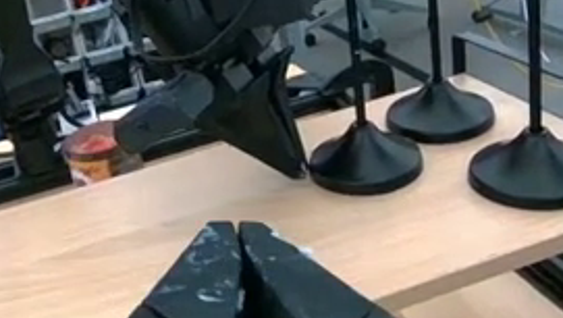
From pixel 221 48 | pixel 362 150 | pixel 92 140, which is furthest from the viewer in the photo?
pixel 92 140

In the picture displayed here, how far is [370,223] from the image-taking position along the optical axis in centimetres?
38.9

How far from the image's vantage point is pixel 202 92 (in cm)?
36.5

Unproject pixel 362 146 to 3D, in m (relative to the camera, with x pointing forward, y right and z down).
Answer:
(0.427, 0.047, -0.008)

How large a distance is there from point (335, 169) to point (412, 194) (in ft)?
0.155

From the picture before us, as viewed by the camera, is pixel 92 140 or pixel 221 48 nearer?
pixel 221 48

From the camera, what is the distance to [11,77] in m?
0.684

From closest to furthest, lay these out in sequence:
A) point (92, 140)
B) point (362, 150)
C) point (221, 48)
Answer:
point (221, 48) → point (362, 150) → point (92, 140)

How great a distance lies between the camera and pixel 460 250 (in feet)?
1.182

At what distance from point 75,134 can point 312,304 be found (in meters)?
0.663

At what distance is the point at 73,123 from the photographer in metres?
0.868

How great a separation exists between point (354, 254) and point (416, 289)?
3.8 cm

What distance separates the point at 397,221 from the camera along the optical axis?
388mm

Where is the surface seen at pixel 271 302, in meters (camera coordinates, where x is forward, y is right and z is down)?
(0.081, -0.002, 0.017)

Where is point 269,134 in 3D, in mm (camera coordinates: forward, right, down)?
(421, -10, -16)

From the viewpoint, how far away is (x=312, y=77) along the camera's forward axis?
2.946ft

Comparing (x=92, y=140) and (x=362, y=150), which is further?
(x=92, y=140)

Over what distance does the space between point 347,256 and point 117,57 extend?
2.167 meters

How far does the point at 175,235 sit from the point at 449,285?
15.3cm

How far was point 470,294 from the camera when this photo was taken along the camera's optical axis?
551mm

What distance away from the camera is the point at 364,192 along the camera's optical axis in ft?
1.360

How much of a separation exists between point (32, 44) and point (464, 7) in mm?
3099
